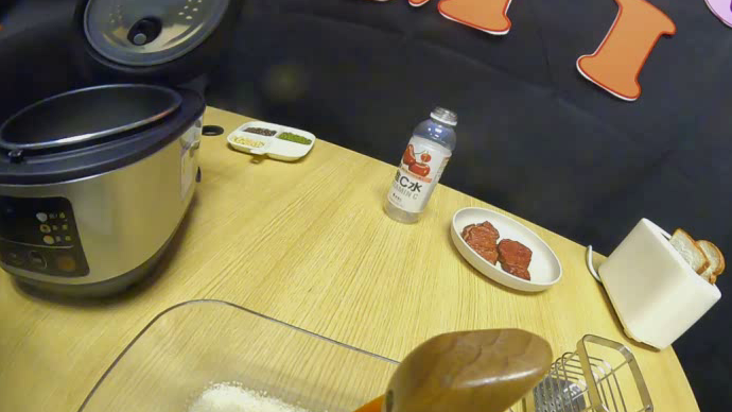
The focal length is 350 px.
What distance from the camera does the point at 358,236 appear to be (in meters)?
0.450

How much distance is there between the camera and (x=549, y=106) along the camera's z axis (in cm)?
60.1

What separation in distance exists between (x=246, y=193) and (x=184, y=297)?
231mm

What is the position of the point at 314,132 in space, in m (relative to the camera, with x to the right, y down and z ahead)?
(-0.121, -0.195, 0.772)

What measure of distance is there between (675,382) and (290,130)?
0.886m

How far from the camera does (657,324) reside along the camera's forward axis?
1.110ft

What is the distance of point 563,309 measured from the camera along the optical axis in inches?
16.12

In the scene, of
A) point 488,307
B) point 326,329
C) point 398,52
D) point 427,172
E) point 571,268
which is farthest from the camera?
point 398,52

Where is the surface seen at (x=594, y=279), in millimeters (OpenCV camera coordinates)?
(428, 146, 523)

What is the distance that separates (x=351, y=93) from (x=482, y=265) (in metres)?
0.498

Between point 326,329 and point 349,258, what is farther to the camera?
point 349,258

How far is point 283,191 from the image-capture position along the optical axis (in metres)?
0.512

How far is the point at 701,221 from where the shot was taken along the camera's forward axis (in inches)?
21.98

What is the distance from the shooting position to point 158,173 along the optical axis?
229 mm

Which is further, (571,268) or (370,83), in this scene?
(370,83)

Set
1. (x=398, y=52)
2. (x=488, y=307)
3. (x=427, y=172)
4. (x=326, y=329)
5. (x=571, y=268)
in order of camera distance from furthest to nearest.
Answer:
(x=398, y=52) → (x=571, y=268) → (x=427, y=172) → (x=488, y=307) → (x=326, y=329)

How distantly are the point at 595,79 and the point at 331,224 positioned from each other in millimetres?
611

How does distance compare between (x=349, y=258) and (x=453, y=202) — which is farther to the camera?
(x=453, y=202)

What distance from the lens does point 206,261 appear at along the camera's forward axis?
331 mm

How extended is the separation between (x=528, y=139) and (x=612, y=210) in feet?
0.936

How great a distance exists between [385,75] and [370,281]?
0.505m

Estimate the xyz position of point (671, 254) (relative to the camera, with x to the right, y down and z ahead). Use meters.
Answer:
(0.452, 0.063, 0.355)

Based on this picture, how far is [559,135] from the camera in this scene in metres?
0.620
